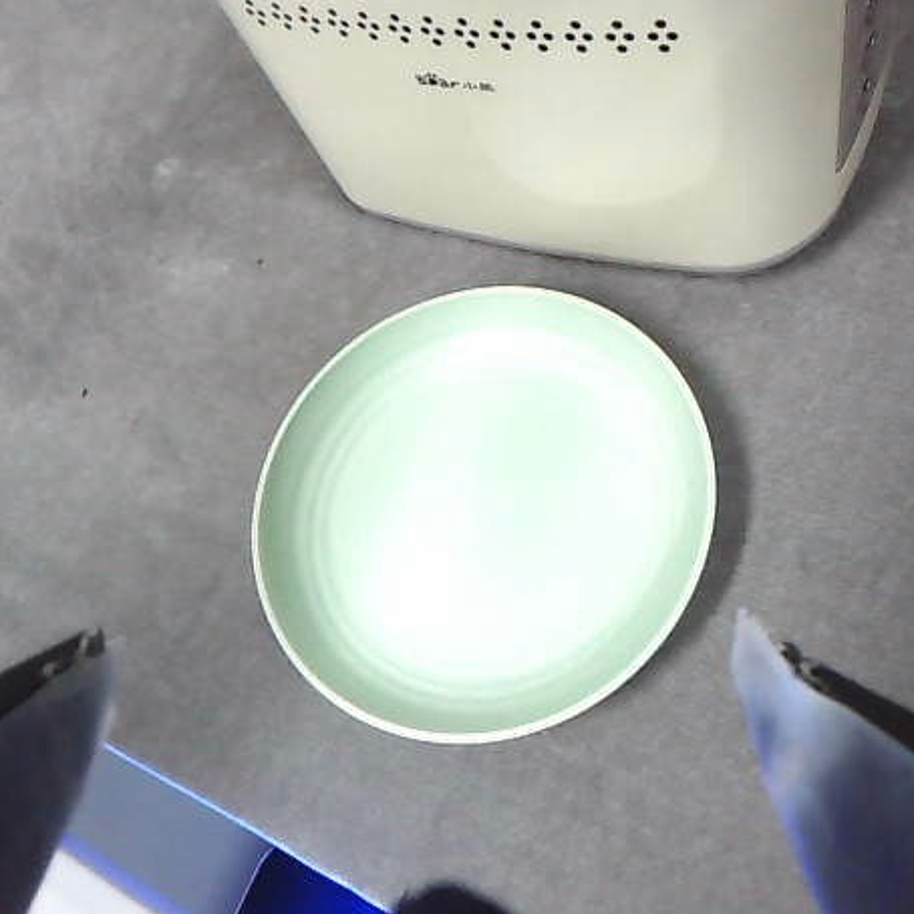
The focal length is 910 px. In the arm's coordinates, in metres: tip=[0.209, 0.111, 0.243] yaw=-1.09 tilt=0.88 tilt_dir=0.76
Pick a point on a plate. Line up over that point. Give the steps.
Plate: at (478, 504)
Going straight down, the gripper lands at: (620, 823)
Gap right in the picture ≈ -0.050 m
Gap up in the picture ≈ 0.131 m
Picture right, in the arm's axes = (cos(yaw), sin(yaw)) = (cos(-1.09), sin(-1.09)) = (0.462, -0.887)
Picture up, in the arm's axes = (-sin(yaw), cos(yaw)) = (0.887, 0.462)
Move = gap right * picture right + gap up * picture up = -0.050 * (0.462, -0.887) + 0.131 * (0.887, 0.462) = (0.093, 0.105) m
New position = tip + move = (0.209, 0.111) + (0.093, 0.105) = (0.302, 0.216) m
Distance to move = sqrt(0.093^2 + 0.105^2) = 0.140 m
Already lined up (within 0.02 m)? 0.140 >= 0.02, so no
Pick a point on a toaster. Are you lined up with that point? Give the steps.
Toaster: at (578, 119)
Going straight down, the gripper lands at: (620, 823)
Gap right in the picture ≈ 0.017 m, ignoring height (the point only appears left of the landing spot because of the viewpoint)
Gap up in the picture ≈ 0.222 m
Picture right, in the arm's axes = (cos(yaw), sin(yaw)) = (cos(-1.09), sin(-1.09)) = (0.462, -0.887)
Picture up, in the arm's axes = (-sin(yaw), cos(yaw)) = (0.887, 0.462)
Move = gap right * picture right + gap up * picture up = 0.017 * (0.462, -0.887) + 0.222 * (0.887, 0.462) = (0.205, 0.087) m
New position = tip + move = (0.209, 0.111) + (0.205, 0.087) = (0.414, 0.198) m
Distance to move = sqrt(0.205^2 + 0.087^2) = 0.223 m
Lined up (within 0.02 m)? 0.223 >= 0.02, so no
